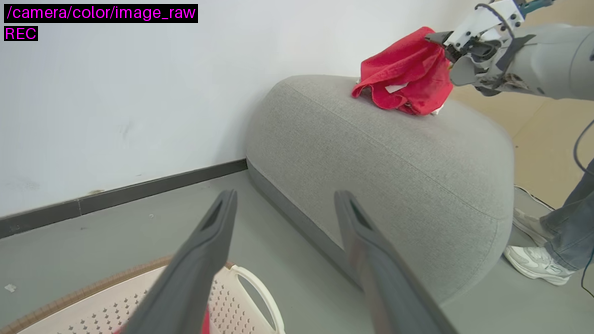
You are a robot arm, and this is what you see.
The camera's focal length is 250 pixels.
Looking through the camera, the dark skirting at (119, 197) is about 20.1 inches away.
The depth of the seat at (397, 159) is 16.0 inches.
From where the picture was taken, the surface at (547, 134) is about 54.8 inches away.
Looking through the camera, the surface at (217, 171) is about 26.8 inches away.
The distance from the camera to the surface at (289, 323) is 17.8 inches.
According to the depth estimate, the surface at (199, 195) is 24.6 inches from the camera.
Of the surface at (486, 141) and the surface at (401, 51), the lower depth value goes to the surface at (401, 51).
